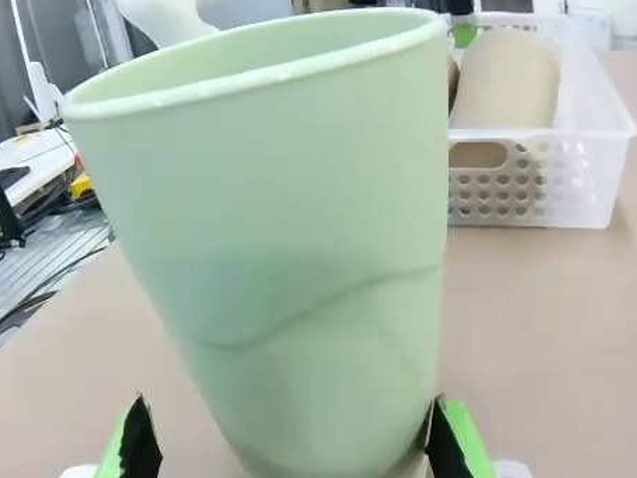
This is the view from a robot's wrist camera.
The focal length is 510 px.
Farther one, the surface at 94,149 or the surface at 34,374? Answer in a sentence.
Between the surface at 94,149 and the surface at 34,374, the one lying at greater depth is the surface at 34,374.

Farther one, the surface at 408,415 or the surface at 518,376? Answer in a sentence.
Between the surface at 408,415 and the surface at 518,376, the one lying at greater depth is the surface at 518,376.

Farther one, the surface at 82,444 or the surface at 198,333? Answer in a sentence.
Between the surface at 82,444 and the surface at 198,333, the one lying at greater depth is the surface at 82,444.

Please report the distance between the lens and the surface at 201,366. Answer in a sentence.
The surface at 201,366 appears at a camera distance of 4.5 inches.

